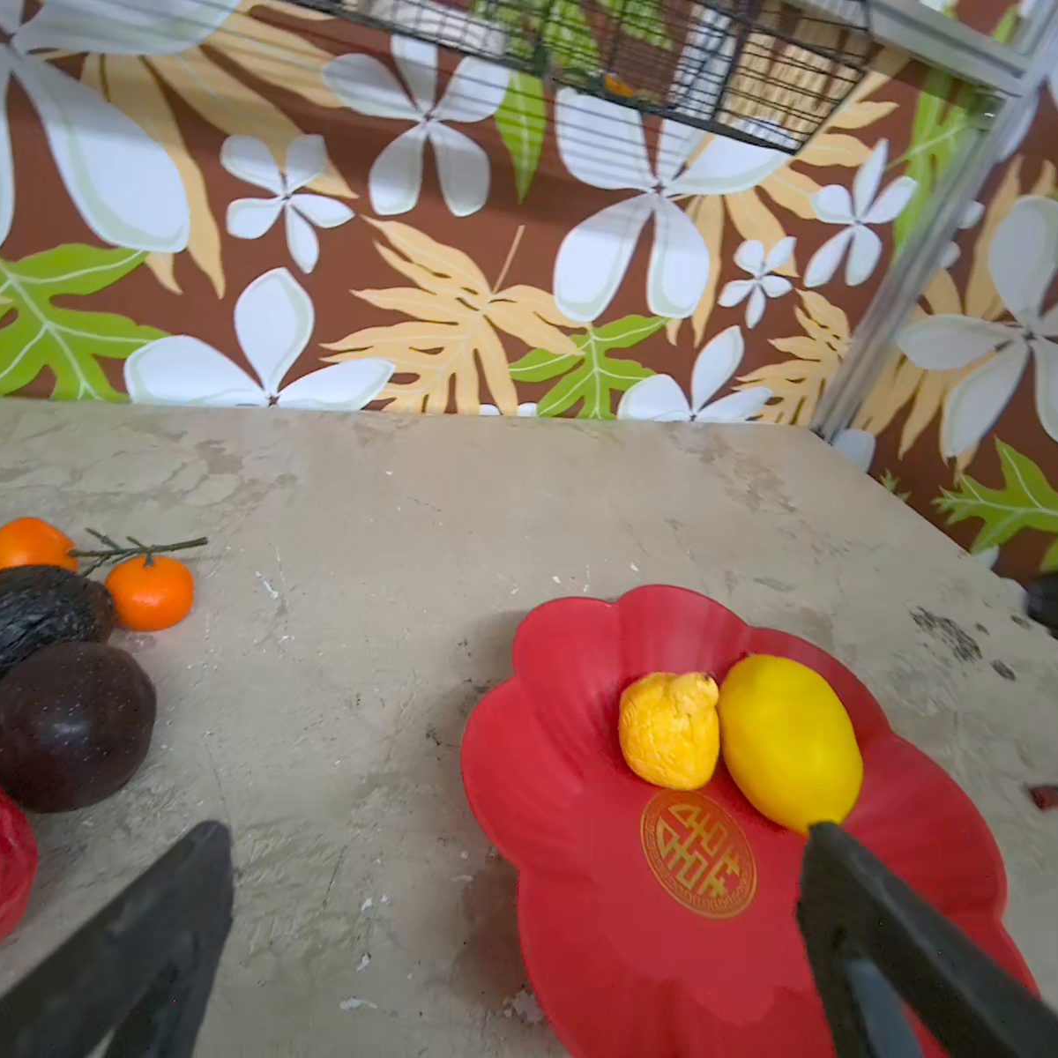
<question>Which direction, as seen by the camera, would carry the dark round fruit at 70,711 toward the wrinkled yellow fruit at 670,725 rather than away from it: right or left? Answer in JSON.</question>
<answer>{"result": "right"}</answer>
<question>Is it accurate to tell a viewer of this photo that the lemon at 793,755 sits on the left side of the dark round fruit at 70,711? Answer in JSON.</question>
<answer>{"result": "no"}</answer>
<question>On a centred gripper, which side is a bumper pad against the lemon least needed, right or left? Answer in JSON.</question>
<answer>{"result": "left"}</answer>
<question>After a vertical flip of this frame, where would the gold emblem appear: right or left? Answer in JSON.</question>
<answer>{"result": "right"}</answer>
